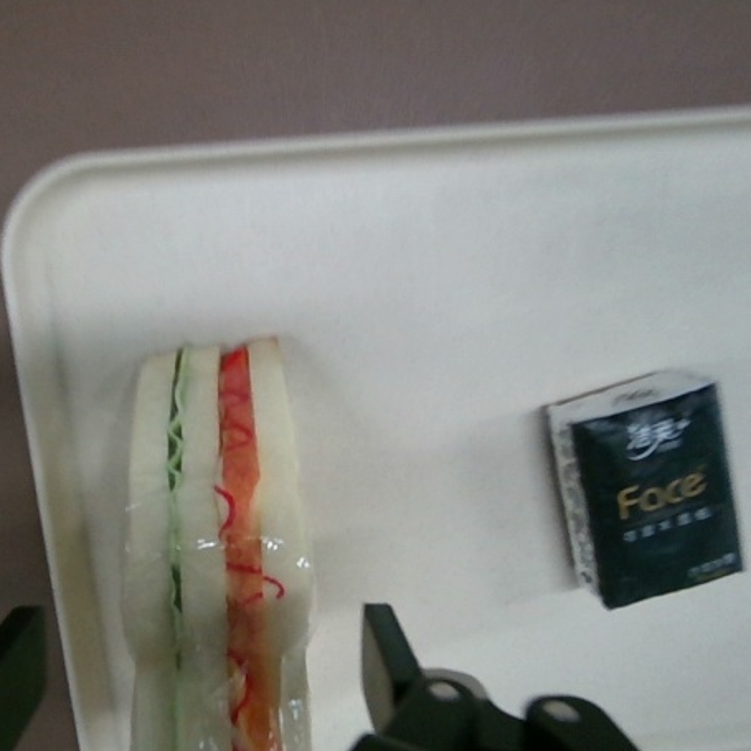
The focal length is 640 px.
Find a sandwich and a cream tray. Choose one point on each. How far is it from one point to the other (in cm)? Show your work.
Sandwich: pixel (213, 524), depth ~ 17.4 cm
Cream tray: pixel (420, 258), depth ~ 22.9 cm
Offset in the image plane ~ 10.6 cm
Depth offset = 22.9 - 17.4 = 5.5 cm
Total distance = sqrt(offset in the image plane**2 + depth offset**2) = sqrt(10.6**2 + 5.5**2) = 11.9 cm
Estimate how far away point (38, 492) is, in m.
0.224
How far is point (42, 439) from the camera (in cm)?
22.7
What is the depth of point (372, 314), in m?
0.230
